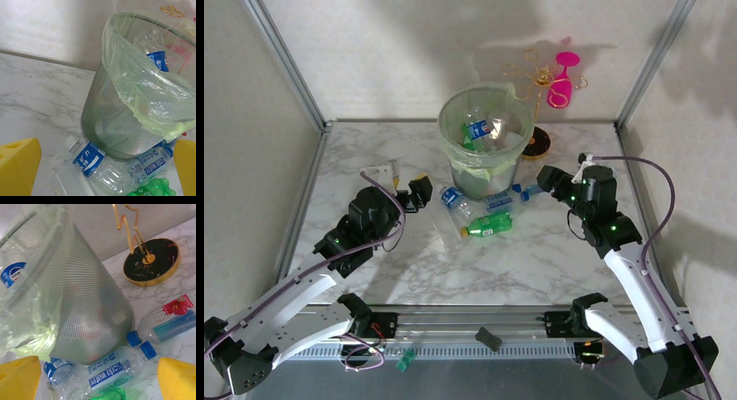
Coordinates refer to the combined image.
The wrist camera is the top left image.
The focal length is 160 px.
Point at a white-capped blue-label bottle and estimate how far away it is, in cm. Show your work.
Location: (90, 158)
Edges: (87, 176), (105, 156)
Size in the image = sqrt((105 - 87)^2 + (176 - 156)^2) = 27 px
Physical size: about 5.5 cm
Depth = focal length * physical size / size in the image = 160 * 5.5 / 27 = 32.6 cm
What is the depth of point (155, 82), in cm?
20.2
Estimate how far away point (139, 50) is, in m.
0.215
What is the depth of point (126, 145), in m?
0.344
